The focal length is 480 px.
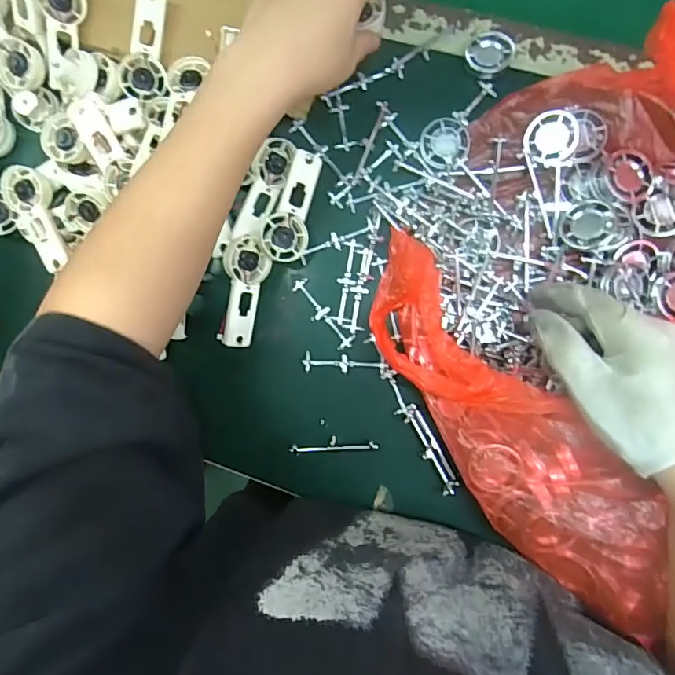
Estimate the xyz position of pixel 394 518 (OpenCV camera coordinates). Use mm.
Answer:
(45, 142, 383)

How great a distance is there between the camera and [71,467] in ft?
0.753

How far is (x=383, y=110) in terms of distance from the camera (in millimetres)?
404

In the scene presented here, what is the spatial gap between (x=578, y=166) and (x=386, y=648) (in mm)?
363

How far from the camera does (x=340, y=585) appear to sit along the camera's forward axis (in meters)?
0.279

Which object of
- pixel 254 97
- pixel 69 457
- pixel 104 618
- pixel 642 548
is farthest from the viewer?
pixel 642 548

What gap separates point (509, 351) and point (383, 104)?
0.751 feet

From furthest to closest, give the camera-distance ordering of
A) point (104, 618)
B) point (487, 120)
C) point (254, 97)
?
1. point (487, 120)
2. point (254, 97)
3. point (104, 618)

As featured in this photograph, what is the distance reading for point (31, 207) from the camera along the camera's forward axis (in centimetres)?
41.3

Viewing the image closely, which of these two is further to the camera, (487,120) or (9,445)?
(487,120)

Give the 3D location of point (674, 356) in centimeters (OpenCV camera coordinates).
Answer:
(19.6, 1.1, 28.5)

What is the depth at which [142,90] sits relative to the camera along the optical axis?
42.2cm

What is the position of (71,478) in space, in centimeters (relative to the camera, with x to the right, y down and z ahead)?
(-12.4, 6.6, 22.5)

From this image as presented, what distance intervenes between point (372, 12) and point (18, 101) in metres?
0.324

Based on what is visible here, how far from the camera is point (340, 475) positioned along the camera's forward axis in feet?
1.357

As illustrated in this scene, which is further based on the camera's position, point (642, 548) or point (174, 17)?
point (174, 17)

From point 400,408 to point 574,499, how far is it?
0.140 m

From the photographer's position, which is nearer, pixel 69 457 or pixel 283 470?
pixel 69 457

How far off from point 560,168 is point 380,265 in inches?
6.21

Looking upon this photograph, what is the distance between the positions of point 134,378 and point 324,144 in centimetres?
25.5

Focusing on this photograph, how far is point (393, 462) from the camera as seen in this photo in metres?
0.407

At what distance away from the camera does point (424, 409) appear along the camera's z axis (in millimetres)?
395

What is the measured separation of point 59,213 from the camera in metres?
0.430
